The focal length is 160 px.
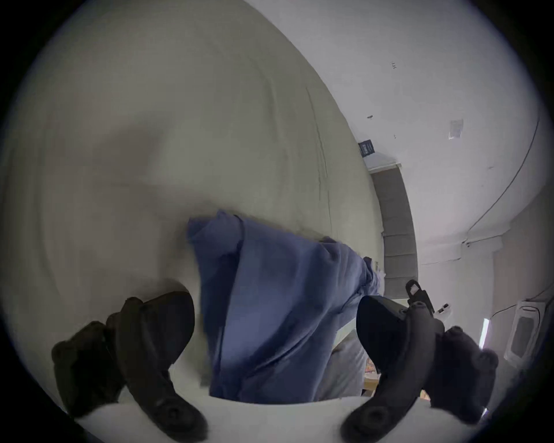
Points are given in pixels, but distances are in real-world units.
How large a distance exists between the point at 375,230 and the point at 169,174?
1072 millimetres

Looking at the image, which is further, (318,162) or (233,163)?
(318,162)

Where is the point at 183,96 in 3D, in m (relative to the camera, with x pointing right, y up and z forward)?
(-0.078, 0.105, 0.094)

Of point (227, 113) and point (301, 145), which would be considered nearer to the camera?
point (227, 113)

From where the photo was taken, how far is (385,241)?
107.7cm

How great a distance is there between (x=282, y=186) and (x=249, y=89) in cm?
13.5

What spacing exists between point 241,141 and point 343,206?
30.8 cm

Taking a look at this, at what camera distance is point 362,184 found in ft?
2.505

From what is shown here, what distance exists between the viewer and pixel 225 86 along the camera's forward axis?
130mm

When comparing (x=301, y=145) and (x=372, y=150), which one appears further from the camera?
(x=372, y=150)

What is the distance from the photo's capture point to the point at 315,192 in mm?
254

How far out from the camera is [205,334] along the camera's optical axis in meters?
0.093

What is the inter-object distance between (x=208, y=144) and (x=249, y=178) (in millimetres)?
48

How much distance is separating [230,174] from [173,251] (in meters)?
0.075

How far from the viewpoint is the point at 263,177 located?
16.1 cm

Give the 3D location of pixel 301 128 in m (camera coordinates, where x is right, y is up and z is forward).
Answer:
(0.043, 0.166, 0.257)

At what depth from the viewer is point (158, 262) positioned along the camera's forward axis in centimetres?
7.8

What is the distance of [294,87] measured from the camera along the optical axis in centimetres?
27.5

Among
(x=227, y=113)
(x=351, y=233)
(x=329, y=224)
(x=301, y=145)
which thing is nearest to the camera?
(x=227, y=113)

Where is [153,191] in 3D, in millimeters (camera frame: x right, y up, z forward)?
(-75, 19, 80)

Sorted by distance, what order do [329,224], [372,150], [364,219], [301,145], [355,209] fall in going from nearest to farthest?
[301,145], [329,224], [355,209], [364,219], [372,150]

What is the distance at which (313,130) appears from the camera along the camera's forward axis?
11.90 inches

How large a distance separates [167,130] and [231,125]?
6.5cm
